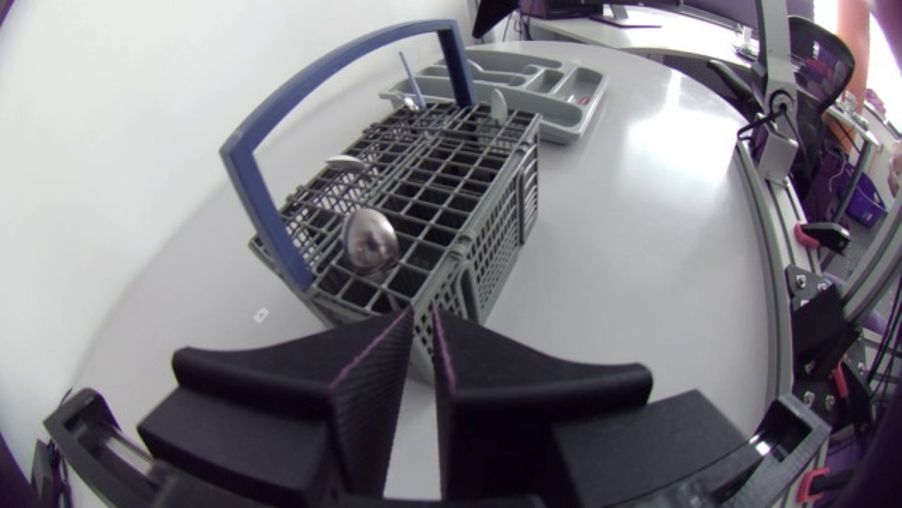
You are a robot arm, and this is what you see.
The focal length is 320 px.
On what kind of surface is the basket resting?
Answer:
The basket is resting on a smooth white tabletop.
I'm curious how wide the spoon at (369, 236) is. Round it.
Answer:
That'd be about 1 inch.
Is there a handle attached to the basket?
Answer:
Yes, the basket has a handle attached to it.
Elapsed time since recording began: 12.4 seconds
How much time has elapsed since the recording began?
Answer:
12.4 seconds have elapsed since the recording began.
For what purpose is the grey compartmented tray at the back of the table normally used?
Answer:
Sorting and storing cutlery.
